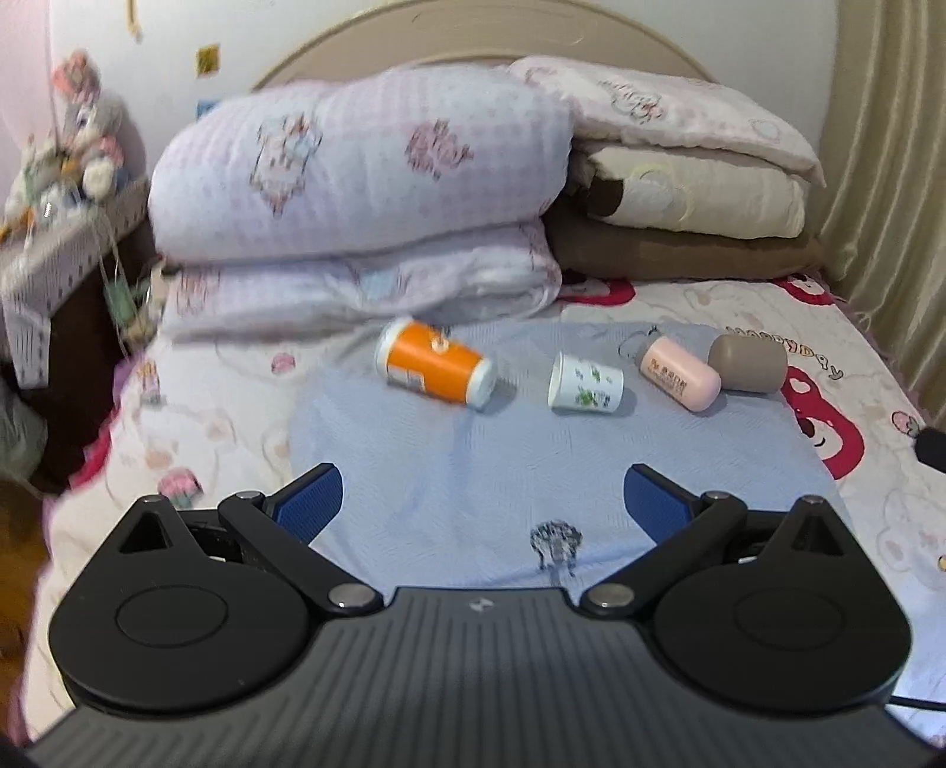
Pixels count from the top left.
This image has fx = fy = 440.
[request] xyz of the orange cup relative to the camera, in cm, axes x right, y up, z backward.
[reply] (-7.4, 1.4, -51.6)
